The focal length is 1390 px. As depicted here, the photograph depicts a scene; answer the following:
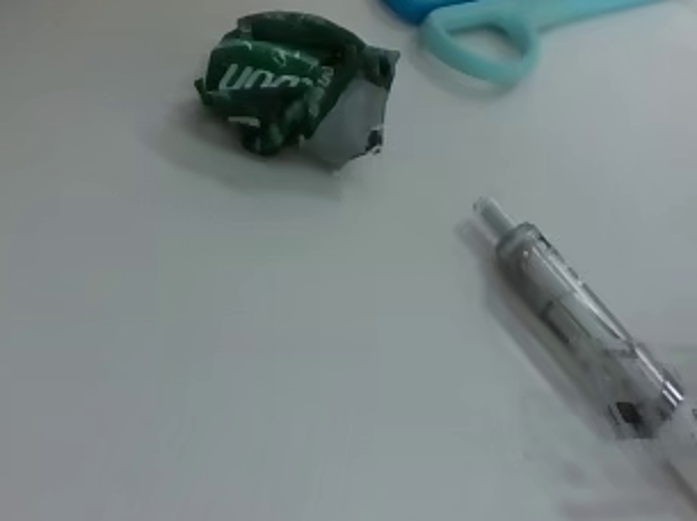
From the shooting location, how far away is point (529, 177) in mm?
356

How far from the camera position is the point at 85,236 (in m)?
0.28

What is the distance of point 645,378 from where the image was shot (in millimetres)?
313

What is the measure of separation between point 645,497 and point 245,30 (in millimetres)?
134

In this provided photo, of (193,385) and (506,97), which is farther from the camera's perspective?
(506,97)

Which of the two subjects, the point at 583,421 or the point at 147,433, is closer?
the point at 147,433

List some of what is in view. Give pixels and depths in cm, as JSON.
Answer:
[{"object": "wrapper", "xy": [295, 87], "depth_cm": 30.9}]

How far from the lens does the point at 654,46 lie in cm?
42.0

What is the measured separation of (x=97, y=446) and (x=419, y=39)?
0.541 ft

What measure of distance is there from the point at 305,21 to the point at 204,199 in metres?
0.05

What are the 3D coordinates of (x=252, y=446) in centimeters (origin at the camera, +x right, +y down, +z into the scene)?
(-1.8, 3.6, 26.9)

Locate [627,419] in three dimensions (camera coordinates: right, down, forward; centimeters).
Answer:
(6.0, 3.5, 31.2)

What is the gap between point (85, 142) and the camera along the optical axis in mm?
301

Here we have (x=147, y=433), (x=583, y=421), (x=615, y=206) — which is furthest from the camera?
(x=615, y=206)

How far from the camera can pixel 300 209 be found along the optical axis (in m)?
0.32

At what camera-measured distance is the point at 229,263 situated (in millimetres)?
296

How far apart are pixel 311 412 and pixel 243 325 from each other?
0.92 inches

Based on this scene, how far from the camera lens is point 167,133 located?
0.31m
